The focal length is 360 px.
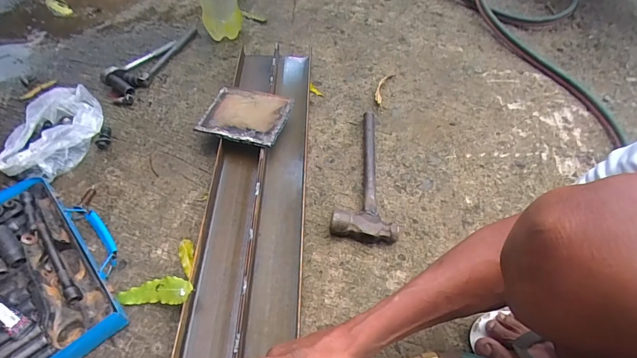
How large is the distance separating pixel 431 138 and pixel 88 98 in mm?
669

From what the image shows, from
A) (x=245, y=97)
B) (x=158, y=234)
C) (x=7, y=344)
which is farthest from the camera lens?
(x=245, y=97)

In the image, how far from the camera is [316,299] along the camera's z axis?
1.668ft

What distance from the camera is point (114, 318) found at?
459 millimetres

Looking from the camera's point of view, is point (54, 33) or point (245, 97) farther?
point (54, 33)

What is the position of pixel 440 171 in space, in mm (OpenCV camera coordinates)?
(217, -13, 644)

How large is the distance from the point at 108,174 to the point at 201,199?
175 millimetres

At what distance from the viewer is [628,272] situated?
0.168 meters

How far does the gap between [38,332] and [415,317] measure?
0.445 meters

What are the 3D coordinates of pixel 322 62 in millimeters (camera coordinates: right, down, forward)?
(9, -254, 790)

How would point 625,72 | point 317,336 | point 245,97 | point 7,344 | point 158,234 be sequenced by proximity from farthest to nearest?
point 625,72 → point 245,97 → point 158,234 → point 7,344 → point 317,336

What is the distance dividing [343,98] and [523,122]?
0.360 meters

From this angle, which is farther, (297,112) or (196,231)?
(297,112)

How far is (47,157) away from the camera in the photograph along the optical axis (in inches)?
24.03

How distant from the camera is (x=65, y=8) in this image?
0.925 meters

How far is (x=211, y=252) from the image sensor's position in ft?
1.770

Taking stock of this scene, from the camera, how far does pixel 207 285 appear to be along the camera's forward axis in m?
0.514

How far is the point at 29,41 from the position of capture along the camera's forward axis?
2.751 ft

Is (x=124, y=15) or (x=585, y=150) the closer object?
(x=585, y=150)

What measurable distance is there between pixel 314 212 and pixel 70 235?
36.3 cm

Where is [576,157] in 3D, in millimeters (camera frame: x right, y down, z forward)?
(489, -42, 686)

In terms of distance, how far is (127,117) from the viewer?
0.702 metres

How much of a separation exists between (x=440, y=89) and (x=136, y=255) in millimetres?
639
